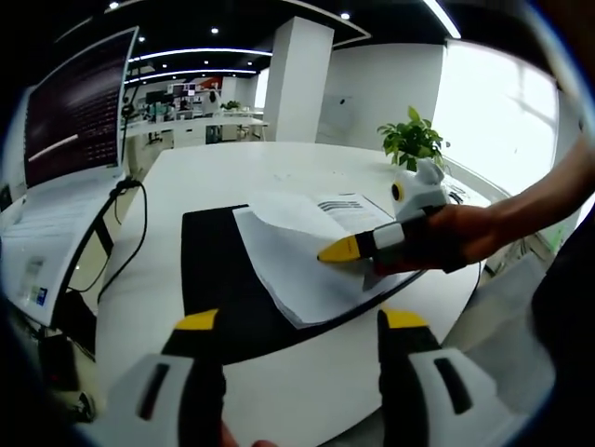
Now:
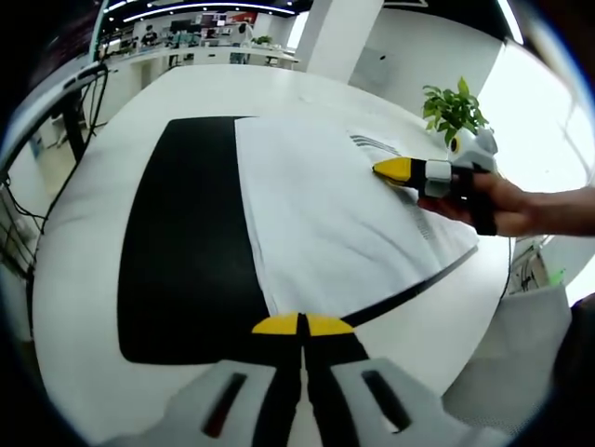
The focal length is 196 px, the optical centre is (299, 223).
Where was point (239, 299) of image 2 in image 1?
[266, 324]
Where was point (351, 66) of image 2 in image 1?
[316, 118]
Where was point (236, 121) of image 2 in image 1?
[234, 211]
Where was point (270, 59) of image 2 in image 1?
[241, 127]
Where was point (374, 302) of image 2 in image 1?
[346, 313]
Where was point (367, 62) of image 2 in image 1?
[330, 109]
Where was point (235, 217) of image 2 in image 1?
[253, 281]
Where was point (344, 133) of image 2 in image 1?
[314, 203]
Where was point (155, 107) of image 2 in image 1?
[164, 200]
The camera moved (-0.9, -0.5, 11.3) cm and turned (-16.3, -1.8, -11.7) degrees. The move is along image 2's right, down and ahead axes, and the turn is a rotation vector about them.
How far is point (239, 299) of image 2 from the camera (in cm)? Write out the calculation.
Match in image 1: (266, 324)
Lens distortion: too large to triangulate
Depth ≈ 11.9 cm
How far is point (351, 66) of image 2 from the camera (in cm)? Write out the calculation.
Match in image 1: (316, 118)
Lens distortion: too large to triangulate
Depth ≈ 216.4 cm
